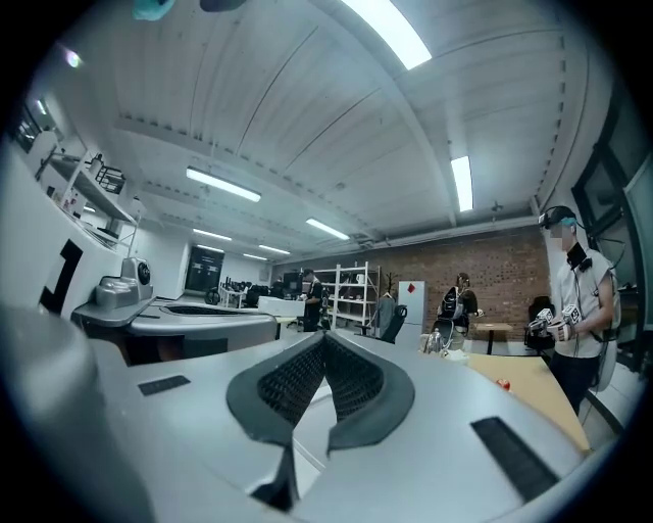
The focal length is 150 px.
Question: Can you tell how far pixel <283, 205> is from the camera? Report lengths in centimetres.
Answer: 314.6 centimetres.

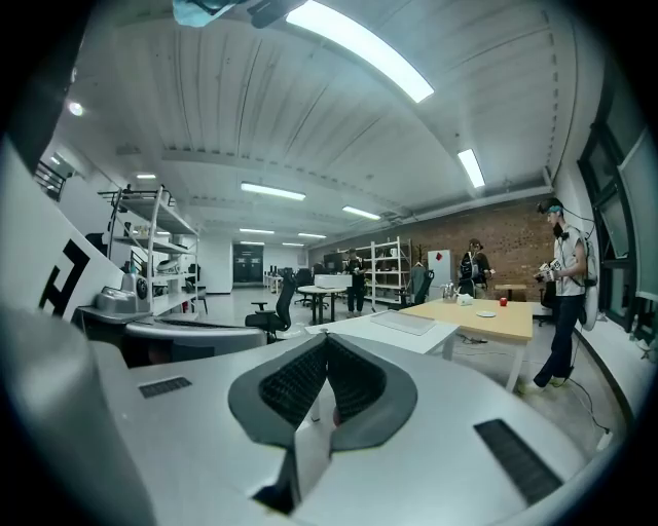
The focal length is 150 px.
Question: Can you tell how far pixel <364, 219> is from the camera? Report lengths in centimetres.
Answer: 501.4 centimetres.

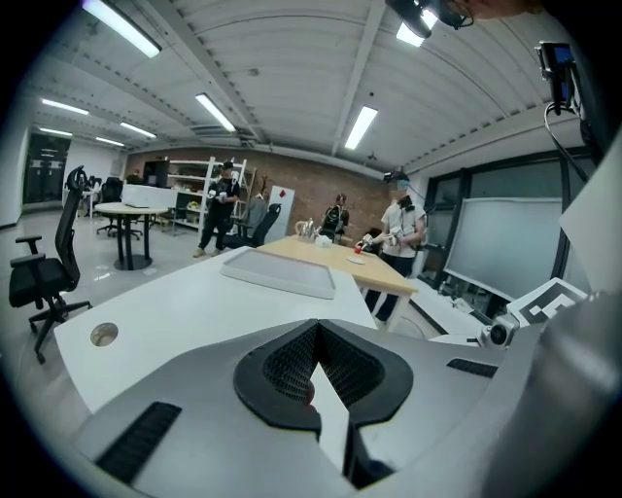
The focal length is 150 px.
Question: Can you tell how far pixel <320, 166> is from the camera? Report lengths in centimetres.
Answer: 360.7 centimetres.

